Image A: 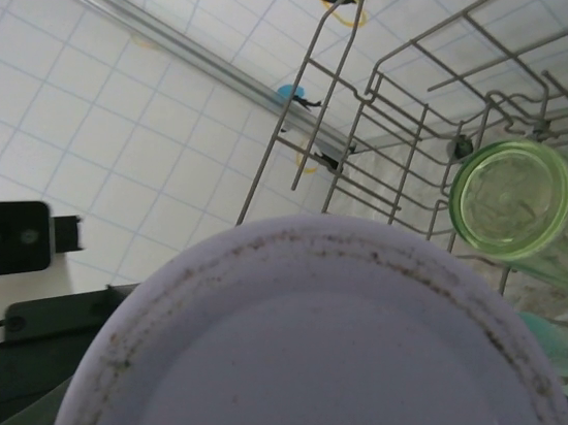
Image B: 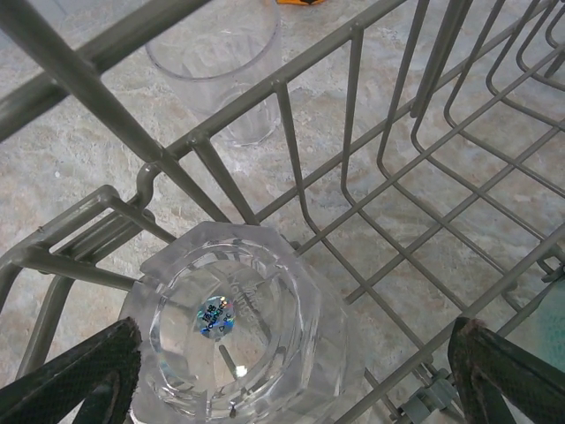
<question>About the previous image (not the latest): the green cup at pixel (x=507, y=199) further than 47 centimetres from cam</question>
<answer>no</answer>
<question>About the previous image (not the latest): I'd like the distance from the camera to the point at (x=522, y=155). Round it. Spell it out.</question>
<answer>nineteen centimetres</answer>
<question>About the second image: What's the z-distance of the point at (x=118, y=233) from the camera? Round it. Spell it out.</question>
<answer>eleven centimetres</answer>
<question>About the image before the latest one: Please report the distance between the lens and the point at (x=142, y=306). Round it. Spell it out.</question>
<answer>six centimetres</answer>
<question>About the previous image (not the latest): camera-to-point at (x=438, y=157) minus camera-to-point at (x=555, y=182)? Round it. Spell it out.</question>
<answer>thirty-seven centimetres</answer>
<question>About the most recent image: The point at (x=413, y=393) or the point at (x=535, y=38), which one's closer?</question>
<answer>the point at (x=413, y=393)</answer>
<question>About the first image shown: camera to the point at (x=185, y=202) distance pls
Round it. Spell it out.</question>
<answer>seventy-three centimetres</answer>
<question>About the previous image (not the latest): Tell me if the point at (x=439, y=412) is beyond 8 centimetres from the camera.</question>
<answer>no</answer>
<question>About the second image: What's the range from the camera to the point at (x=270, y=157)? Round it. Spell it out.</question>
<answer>twenty-seven centimetres</answer>
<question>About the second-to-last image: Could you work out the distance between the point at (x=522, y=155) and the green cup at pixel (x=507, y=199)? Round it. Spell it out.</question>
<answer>two centimetres</answer>
